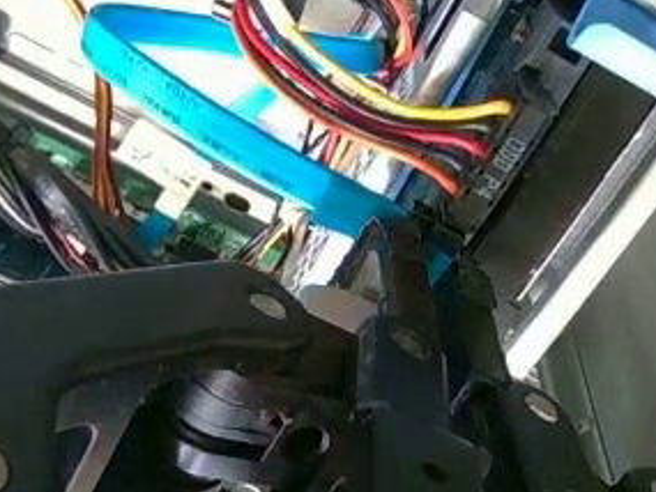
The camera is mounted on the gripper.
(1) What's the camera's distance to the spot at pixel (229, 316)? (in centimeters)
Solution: 10.5 cm
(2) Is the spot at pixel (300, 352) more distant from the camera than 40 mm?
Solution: yes
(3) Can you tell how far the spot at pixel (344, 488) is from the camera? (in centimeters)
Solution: 8.8 cm
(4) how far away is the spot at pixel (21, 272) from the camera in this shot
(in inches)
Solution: 11.7 in
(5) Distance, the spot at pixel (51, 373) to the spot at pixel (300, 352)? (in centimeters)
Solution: 3.6 cm
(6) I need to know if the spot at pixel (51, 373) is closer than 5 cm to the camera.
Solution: no
